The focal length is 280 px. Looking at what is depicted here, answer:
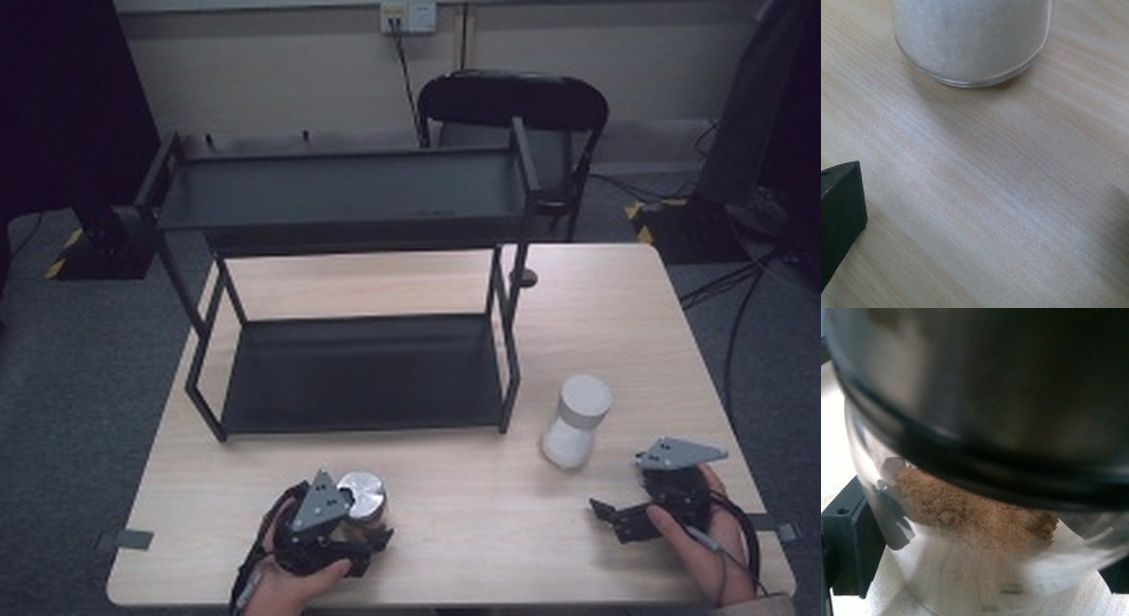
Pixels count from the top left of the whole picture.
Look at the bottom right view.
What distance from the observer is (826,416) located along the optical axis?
154 millimetres

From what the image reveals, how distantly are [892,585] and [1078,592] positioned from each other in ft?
0.206

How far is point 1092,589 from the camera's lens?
0.322 feet

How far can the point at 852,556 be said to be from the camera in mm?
68

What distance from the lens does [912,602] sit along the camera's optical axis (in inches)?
3.46

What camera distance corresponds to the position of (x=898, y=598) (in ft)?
0.289

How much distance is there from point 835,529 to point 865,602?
34mm

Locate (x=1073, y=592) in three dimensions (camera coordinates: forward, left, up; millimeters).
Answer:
(97, -33, -44)

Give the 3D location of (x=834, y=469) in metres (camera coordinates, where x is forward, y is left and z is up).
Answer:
(0.133, 0.070, -0.004)

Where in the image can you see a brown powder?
(975, 511)

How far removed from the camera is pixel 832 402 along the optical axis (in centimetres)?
15.9

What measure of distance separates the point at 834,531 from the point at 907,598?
37 mm

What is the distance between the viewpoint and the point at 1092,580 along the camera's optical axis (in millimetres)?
99

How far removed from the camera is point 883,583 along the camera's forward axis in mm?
90
